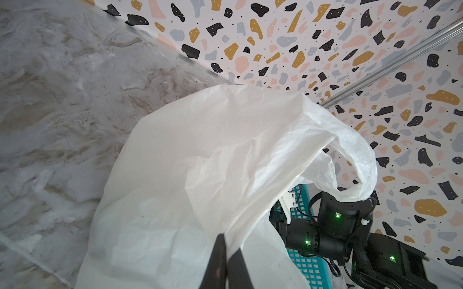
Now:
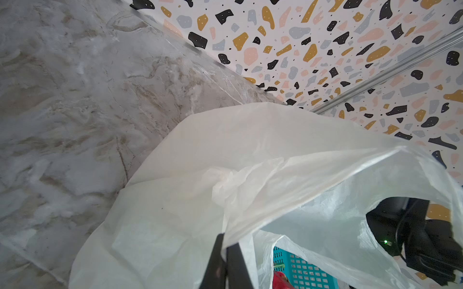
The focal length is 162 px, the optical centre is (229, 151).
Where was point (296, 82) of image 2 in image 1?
[287, 87]
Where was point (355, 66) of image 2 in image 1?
[342, 70]
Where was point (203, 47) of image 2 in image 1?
[196, 57]
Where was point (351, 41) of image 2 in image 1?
[336, 47]
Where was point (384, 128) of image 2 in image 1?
[373, 128]
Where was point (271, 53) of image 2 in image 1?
[261, 61]
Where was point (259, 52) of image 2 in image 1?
[249, 60]
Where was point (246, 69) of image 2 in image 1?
[238, 77]
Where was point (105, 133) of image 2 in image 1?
[103, 143]
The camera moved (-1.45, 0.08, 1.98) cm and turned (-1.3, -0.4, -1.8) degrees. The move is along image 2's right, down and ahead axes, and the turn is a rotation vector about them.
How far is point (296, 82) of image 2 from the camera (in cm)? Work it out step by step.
Same point in image 1: (287, 87)
Lens distortion: small
Without the rotation = (287, 87) rotated by (1.3, 0.4, 1.8) degrees = (291, 84)
Parallax in x = 291 - 296 = -5 px, too small to triangulate
Depth by eye: about 67.1 cm
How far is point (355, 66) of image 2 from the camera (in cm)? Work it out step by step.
Same point in image 1: (342, 70)
Lens distortion: small
Without the rotation = (342, 70) rotated by (1.3, 0.4, 1.8) degrees = (348, 69)
Parallax in x = 348 - 355 = -7 px, too small to triangulate
Depth by eye: about 61.8 cm
